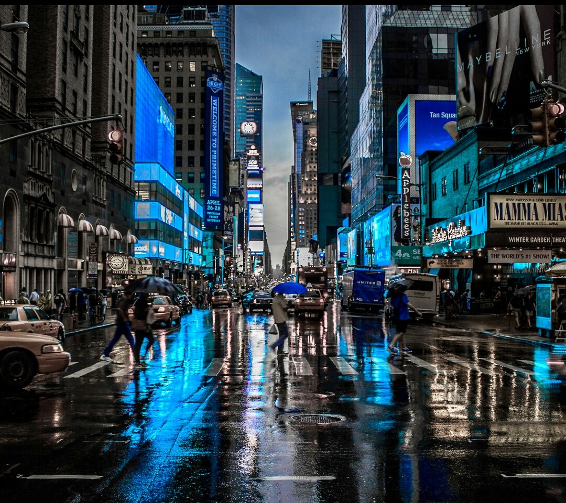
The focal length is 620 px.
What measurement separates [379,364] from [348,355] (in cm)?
233

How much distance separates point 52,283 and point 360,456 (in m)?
43.3

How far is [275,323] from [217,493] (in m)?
13.0

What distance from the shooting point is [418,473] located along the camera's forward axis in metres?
6.82

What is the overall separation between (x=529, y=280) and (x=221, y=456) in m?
40.7

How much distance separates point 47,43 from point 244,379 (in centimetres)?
4150

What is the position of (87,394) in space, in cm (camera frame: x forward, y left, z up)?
(1216, 380, -279)

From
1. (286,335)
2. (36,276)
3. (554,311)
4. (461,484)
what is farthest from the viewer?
(36,276)

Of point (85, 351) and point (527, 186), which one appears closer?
point (85, 351)

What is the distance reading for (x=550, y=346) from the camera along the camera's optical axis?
70.9 ft

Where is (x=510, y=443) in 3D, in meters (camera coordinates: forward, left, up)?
(8.21, -2.99, -2.53)

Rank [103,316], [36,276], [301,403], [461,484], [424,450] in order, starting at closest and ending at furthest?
[461,484] → [424,450] → [301,403] → [103,316] → [36,276]

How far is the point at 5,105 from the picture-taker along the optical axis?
3709 cm

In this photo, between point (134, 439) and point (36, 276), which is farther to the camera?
point (36, 276)

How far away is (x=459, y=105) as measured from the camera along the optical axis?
173 ft

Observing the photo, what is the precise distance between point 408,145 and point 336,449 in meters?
74.3

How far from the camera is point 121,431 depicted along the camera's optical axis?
8.98 metres

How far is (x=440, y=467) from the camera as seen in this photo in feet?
23.3

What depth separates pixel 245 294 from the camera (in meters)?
58.9

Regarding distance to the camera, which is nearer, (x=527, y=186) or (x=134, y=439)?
(x=134, y=439)

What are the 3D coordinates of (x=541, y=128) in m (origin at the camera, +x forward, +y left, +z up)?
(14.62, -6.05, 2.88)

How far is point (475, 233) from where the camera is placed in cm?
3747

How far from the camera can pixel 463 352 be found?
20281mm
